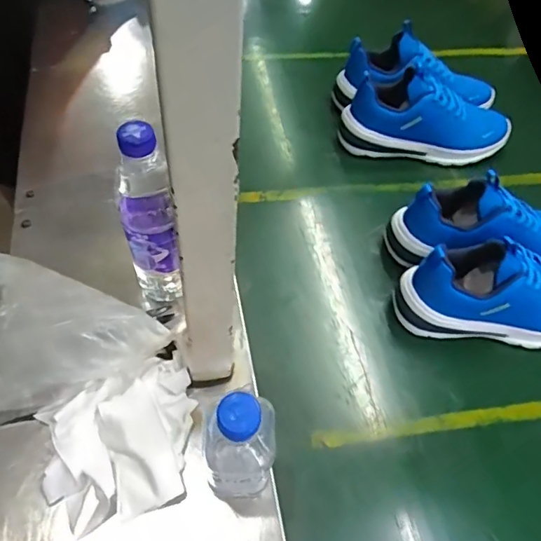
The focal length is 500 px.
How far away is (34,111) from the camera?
0.80 m

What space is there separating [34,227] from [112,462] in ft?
1.08

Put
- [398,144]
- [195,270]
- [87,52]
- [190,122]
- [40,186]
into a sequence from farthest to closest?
[87,52] > [398,144] > [40,186] > [195,270] > [190,122]

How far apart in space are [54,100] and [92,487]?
0.62 meters

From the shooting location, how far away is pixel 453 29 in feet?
4.89

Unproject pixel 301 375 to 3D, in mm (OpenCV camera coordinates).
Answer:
(36, 120, 570)

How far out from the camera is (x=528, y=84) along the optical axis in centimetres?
118.8

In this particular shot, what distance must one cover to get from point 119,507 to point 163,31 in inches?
15.93

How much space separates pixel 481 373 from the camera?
59.0 cm

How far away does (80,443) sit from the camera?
18.25 inches

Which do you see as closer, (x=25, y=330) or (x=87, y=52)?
(x=25, y=330)

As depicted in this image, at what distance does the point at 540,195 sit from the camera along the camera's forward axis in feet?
2.55

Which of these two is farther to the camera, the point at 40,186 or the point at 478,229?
the point at 40,186

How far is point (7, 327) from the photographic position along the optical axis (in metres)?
0.47

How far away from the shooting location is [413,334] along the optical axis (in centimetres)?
61.9

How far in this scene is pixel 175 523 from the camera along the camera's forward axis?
0.46 meters

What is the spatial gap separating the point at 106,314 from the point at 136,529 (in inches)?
7.82

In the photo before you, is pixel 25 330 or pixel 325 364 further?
pixel 325 364

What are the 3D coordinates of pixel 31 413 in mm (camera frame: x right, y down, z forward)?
(-239, 143, 499)

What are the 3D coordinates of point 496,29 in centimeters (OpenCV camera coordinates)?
(67.3, -71.7, 148.7)

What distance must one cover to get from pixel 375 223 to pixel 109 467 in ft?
1.52

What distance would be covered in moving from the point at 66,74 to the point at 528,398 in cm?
83.8

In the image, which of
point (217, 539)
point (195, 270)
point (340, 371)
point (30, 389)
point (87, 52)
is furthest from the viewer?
point (87, 52)
